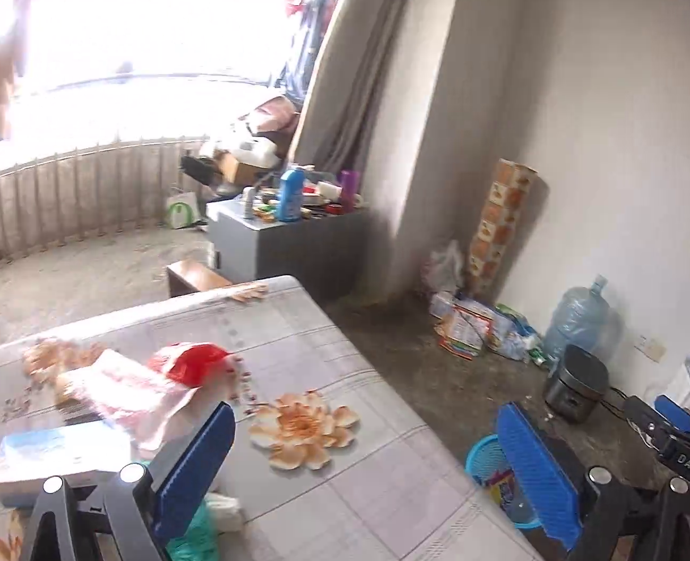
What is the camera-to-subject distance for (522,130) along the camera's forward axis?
4.531 feet

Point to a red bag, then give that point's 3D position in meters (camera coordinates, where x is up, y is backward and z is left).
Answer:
[198,360], at (-0.084, -0.326, 0.162)

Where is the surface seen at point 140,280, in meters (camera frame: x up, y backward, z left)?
(0.025, -1.339, 0.972)

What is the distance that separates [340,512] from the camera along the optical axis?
0.740 feet

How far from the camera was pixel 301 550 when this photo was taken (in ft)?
0.619

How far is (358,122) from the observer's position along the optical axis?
54.22 inches

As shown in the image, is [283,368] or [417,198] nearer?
[283,368]

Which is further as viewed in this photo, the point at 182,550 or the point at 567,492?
the point at 182,550

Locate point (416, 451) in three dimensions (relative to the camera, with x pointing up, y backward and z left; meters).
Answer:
(-0.174, -0.296, -0.072)

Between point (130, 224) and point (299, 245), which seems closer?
point (299, 245)

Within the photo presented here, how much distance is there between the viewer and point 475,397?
40.72 inches

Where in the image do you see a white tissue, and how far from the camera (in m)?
[224,507], 0.200 m

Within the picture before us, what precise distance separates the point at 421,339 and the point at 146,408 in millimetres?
1172

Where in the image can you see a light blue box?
(54, 456)

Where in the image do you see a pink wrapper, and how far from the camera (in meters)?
(123, 395), 0.254 meters

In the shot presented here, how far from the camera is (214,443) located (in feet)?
0.294

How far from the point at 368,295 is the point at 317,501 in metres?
1.327

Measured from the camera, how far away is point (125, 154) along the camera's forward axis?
161.5 cm

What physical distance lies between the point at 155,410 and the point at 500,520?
349mm

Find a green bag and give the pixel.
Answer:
(198, 554)

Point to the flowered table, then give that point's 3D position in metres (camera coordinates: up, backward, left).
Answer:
[352,496], at (-0.188, -0.242, -0.004)

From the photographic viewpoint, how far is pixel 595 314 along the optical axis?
1.092 metres

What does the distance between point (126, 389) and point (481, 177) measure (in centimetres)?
176.4
